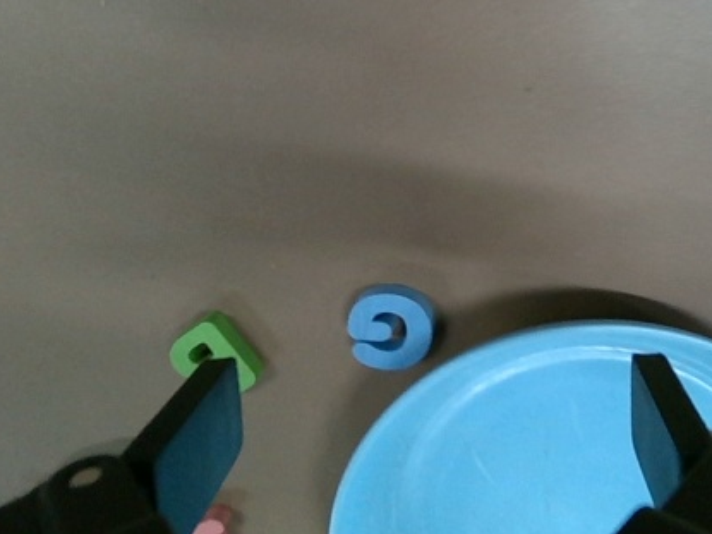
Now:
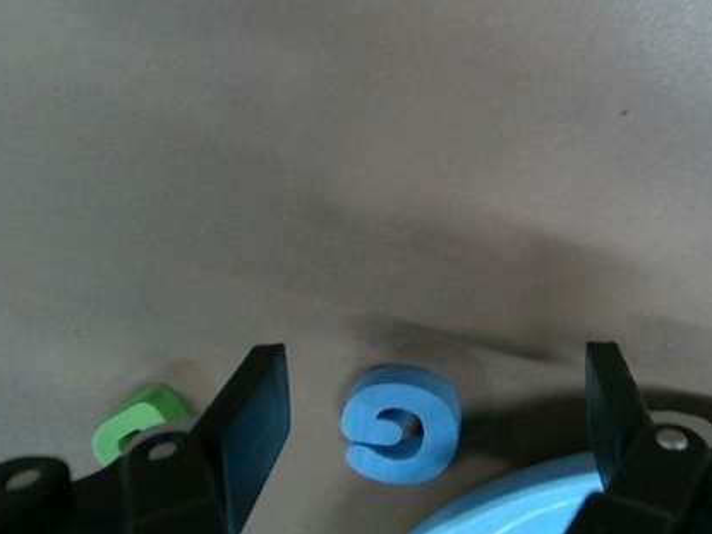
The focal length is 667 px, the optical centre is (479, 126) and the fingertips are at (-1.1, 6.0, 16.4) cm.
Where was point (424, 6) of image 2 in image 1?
[386, 26]
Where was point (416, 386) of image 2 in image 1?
[400, 295]
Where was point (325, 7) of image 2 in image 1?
[317, 31]
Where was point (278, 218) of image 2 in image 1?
[294, 182]
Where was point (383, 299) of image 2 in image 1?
[373, 234]
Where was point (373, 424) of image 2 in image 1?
[370, 326]
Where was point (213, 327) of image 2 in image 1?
[251, 265]
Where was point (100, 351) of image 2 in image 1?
[170, 290]
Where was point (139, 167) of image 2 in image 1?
[194, 152]
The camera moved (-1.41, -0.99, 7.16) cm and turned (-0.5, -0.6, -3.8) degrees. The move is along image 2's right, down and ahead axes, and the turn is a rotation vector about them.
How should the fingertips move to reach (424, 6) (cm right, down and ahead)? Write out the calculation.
In image 1: (386, 26)
Lens distortion: small
Corrected for the turn = (386, 26) rotated by (0.5, 0.6, 3.8) degrees = (400, 14)
Parallax in x = 400 − 424 = -24 px
Pixels from centre = 400 − 479 = -79 px
Depth = (focal length × move right − pixels from centre × move ahead) / parallax = (667 × (-1.41) − (-79) × 7.16) / (-24) = (-940.47 − (-565.64)) / (-24) = -374.83 / (-24) = 15.6 cm
Right of the camera = (x − centre x) × depth / focal length = (424 − 479) × 15.6 / 667 = -1.3 cm
Down from the camera = (y − centre y) × depth / focal length = (6 − 126) × 15.6 / 667 = -2.8 cm
From the fingertips = (right, down, depth) − fingertips = (-1.3, -2.8, 15.6) − (-1.1, 6.0, 16.4) = (-0.2, -8.8, -0.8) cm
Between the fingers? no
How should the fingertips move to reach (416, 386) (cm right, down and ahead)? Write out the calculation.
In image 1: (400, 295)
Lens distortion: small
Corrected for the turn = (400, 295) rotated by (0.5, 0.6, 3.8) degrees = (396, 283)
Parallax in y = 283 − 386 = -103 px
Pixels from centre = 283 − 126 = 157 px
Depth = (focal length × move down − pixels from centre × move ahead) / parallax = (667 × (-0.99) − 157 × 7.16) / (-103) = (-660.33 − 1124.12) / (-103) = -1784.45 / (-103) = 17.3 cm
Right of the camera = (x − centre x) × depth / focal length = (416 − 479) × 17.3 / 667 = -1.6 cm
Down from the camera = (y − centre y) × depth / focal length = (386 − 126) × 17.3 / 667 = 6.7 cm
From the fingertips = (right, down, depth) − fingertips = (-1.6, 6.7, 17.3) − (-1.1, 6.0, 16.4) = (-0.5, 0.7, 0.9) cm
Between the fingers? maybe
